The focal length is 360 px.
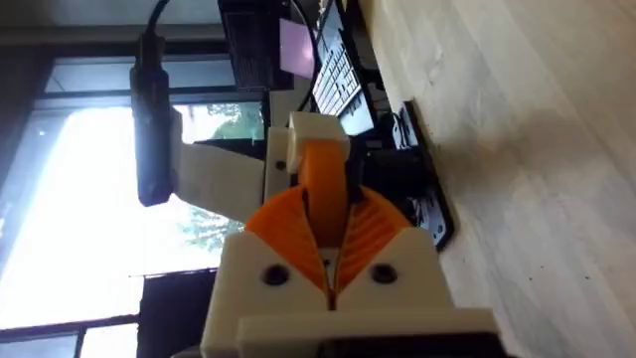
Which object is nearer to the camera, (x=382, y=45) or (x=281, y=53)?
(x=382, y=45)

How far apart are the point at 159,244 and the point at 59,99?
1.744 meters

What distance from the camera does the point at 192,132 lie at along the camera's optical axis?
343.3 centimetres

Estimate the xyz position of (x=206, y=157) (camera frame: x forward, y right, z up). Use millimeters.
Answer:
(331, -105, 15)

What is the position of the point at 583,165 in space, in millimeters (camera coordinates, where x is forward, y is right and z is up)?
(231, 167, 5)

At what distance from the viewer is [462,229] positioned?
377mm

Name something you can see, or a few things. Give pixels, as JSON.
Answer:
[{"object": "orange wedge", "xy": [323, 194]}]

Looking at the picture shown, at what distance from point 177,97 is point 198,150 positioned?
3.413 metres

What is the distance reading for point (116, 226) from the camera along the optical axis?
2.693 metres

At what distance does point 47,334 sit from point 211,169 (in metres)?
2.668

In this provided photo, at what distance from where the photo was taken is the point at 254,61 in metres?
2.342

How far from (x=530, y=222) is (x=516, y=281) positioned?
5.5 centimetres

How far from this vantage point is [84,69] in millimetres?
3381

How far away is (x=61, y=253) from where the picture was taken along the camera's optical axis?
2.532 meters

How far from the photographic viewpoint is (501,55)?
30.3 centimetres

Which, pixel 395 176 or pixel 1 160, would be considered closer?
pixel 395 176

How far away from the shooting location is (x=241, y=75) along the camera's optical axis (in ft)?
7.948

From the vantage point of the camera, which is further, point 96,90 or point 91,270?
point 96,90
